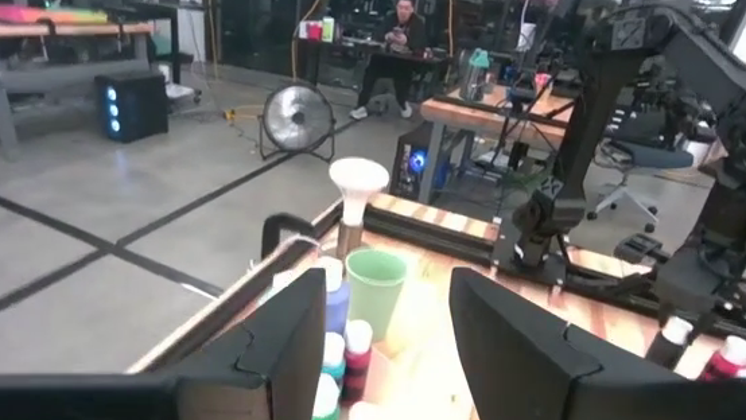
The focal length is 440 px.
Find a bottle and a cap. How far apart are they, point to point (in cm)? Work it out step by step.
Bottle: at (668, 346), depth ≈ 53.7 cm
Cap: at (360, 333), depth ≈ 44.9 cm
Difference across the image ≈ 38.7 cm
Depth difference = 53.7 - 44.9 = 8.8 cm
Total distance = sqrt(difference across the image^2 + depth difference^2) = sqrt(38.7^2 + 8.8^2) = 39.7 cm
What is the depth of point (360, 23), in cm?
458.3
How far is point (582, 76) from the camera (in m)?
0.632
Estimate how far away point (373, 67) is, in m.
4.625
